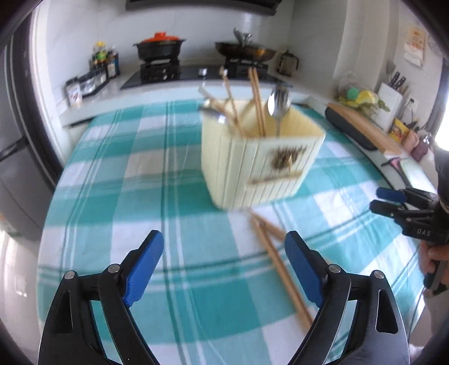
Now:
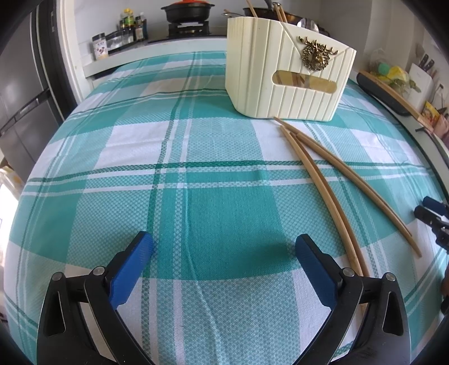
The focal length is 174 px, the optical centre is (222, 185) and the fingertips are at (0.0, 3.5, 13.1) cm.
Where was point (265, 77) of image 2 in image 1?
[239, 185]
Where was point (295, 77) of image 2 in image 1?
[265, 178]
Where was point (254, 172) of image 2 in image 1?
[233, 269]
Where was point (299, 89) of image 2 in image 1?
[268, 184]
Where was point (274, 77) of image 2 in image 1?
[247, 182]
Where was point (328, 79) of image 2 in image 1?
[295, 170]
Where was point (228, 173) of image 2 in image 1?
[215, 272]
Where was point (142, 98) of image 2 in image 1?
[128, 184]
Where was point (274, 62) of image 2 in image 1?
[247, 175]
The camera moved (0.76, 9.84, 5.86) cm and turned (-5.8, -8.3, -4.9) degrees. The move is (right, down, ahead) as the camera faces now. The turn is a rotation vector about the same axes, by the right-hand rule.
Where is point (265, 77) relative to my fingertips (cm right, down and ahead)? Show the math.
Match in image 1: (239, 185)
Lens distortion: too large to triangulate
Depth by eye ≈ 15.8 cm
Right of the camera ≈ 4.6 cm
Down from the camera ≈ -11.8 cm
Offset = (right, down, depth) - fingertips = (4.6, -11.8, 15.8) - (0.0, 3.5, 13.1) = (4.6, -15.3, 2.7) cm
Between the fingers? no
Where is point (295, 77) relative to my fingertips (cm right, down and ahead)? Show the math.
Match in image 1: (265, 178)
Lens distortion: too large to triangulate
Depth by eye ≈ 15.8 cm
Right of the camera ≈ 8.4 cm
Down from the camera ≈ -12.4 cm
Offset = (right, down, depth) - fingertips = (8.4, -12.4, 15.8) - (0.0, 3.5, 13.1) = (8.4, -15.9, 2.7) cm
Between the fingers? no
